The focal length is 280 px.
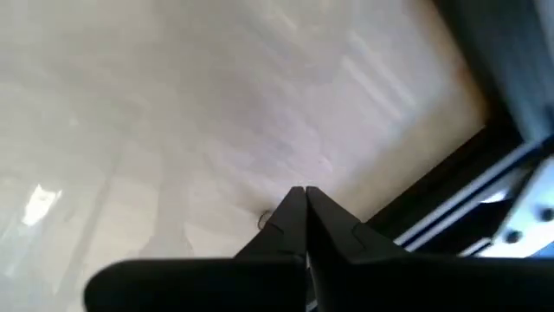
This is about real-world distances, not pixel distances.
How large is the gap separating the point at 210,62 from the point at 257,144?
0.124 feet

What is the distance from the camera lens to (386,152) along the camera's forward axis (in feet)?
0.449

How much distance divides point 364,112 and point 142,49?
8.8 centimetres

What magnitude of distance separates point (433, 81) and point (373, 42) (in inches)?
1.45

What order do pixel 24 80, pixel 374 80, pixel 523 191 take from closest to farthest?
pixel 24 80 < pixel 374 80 < pixel 523 191

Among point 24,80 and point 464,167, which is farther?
point 464,167

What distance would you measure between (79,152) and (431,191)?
0.159 m

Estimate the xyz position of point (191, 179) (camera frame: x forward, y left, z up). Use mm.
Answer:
(119, 35, -10)

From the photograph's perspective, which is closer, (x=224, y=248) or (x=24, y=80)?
(x=24, y=80)

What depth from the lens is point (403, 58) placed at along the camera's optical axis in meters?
0.111

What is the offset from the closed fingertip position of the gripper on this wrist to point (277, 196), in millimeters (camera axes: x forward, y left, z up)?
(27, 9, -1)

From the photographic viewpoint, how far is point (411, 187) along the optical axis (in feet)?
0.498

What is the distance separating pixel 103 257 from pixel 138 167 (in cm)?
5.7

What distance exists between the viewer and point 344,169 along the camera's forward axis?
5.39 inches

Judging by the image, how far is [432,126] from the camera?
13.4 cm

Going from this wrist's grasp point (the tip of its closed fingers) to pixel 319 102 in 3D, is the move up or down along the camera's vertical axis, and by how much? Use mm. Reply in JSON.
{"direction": "up", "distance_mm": 40}

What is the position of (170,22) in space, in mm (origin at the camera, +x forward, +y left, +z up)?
(85, 32, 40)

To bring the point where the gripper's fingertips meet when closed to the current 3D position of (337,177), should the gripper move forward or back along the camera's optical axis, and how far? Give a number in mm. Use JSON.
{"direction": "forward", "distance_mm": 29}

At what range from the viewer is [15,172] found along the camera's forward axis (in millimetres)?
99

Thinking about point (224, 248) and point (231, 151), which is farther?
point (224, 248)

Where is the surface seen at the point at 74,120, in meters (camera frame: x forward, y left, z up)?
(0.094, 0.068, 0.012)

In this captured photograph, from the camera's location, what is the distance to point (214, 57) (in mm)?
94

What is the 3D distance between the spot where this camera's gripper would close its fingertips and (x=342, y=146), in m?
0.036

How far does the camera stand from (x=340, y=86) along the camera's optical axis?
0.364 feet

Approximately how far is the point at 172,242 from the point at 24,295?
74 mm

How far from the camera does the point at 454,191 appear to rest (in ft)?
0.451

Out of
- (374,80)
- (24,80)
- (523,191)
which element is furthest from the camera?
(523,191)
